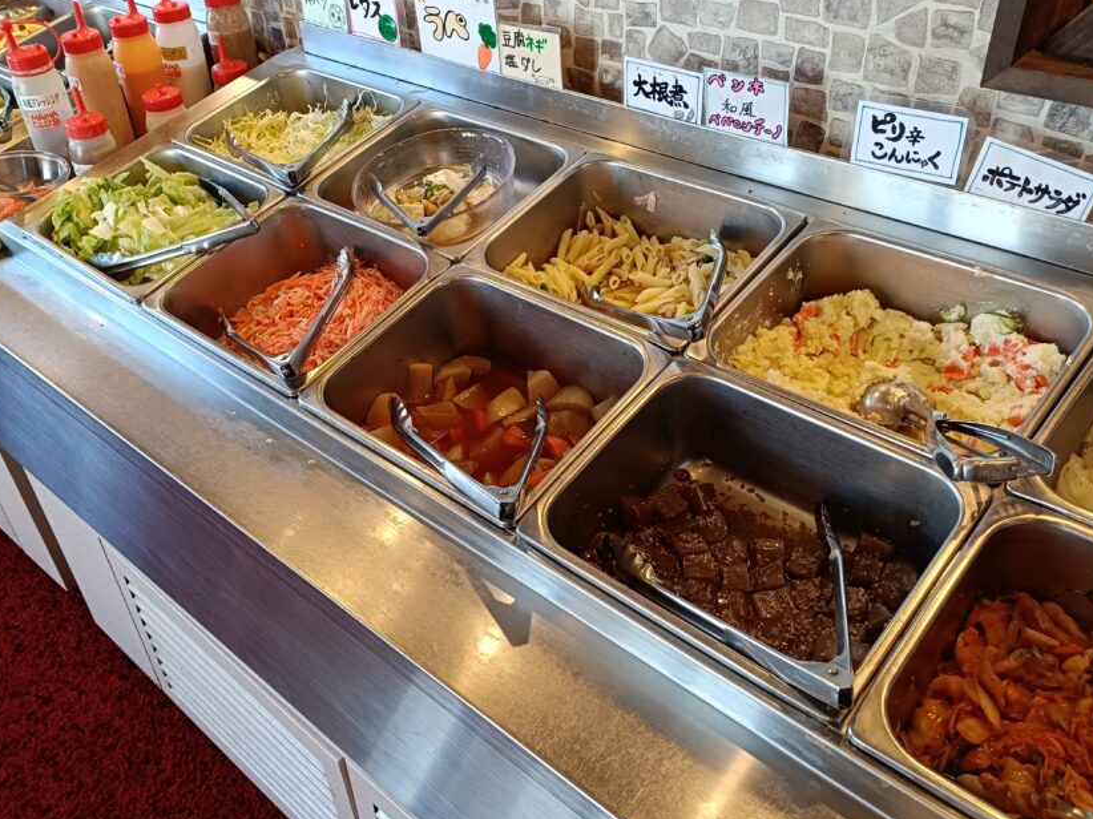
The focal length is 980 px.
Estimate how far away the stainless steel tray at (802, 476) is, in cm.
91.6
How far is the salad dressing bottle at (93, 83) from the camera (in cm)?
171.6
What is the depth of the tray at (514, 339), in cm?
111.9
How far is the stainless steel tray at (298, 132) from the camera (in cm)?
162.6
